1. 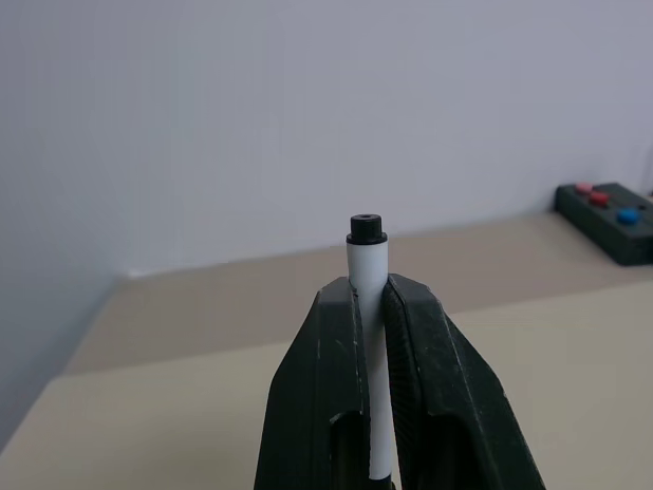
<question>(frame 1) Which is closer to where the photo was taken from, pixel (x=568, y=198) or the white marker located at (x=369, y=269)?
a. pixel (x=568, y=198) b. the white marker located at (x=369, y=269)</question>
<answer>b.</answer>
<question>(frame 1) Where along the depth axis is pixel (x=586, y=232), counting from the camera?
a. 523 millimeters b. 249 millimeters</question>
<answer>a.</answer>
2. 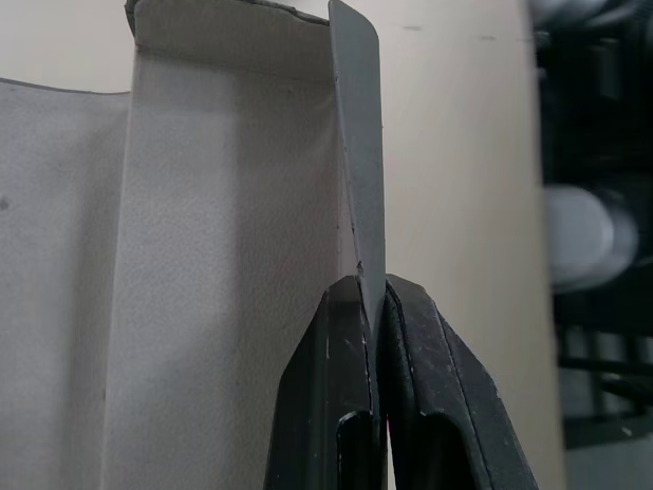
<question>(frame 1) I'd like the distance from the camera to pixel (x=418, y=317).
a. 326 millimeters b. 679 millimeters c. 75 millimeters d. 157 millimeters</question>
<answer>c.</answer>
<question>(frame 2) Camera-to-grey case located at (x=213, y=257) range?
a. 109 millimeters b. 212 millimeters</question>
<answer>a.</answer>
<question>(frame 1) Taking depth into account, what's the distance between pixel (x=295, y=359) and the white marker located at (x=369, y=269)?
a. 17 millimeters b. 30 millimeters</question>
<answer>b.</answer>
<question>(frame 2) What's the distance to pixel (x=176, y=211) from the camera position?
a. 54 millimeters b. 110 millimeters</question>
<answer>b.</answer>
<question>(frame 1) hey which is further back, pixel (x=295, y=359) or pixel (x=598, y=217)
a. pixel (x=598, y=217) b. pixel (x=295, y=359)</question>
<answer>a.</answer>
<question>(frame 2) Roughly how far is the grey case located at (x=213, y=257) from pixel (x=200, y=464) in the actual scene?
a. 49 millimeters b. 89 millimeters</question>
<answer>a.</answer>
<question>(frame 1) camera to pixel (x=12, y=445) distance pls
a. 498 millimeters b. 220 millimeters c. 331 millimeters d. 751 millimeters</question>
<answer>c.</answer>
